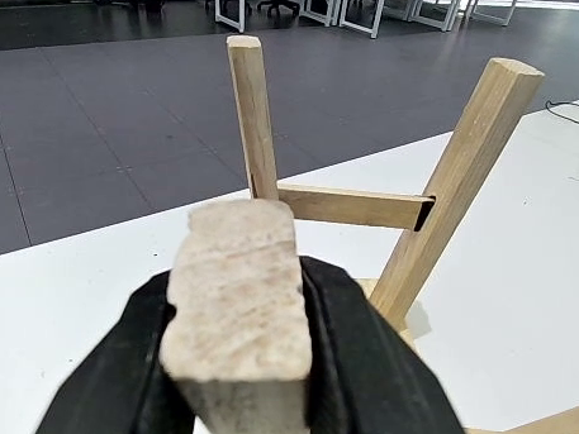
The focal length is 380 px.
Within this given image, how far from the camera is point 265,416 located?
0.065m

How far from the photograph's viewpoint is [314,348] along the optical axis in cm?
6.2

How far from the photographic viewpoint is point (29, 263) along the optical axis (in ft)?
1.226

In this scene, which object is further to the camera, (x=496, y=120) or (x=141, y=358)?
(x=496, y=120)

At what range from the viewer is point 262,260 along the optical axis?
7.3cm

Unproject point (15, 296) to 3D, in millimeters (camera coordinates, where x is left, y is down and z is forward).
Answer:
(253, 74, 339)

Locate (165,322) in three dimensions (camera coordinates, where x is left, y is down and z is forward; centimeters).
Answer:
(2.2, 1.8, 6.5)

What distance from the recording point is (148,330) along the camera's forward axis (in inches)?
2.41

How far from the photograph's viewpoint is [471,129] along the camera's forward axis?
223 millimetres

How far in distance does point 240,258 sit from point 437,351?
31.6cm

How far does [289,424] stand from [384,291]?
0.258 metres

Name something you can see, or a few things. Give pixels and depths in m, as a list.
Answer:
- pale end grain (233, 311): 0.063 m

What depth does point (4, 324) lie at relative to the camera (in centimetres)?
31.4

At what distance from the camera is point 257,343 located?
58mm

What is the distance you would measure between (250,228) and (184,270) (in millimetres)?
16

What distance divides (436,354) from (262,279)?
31.4cm
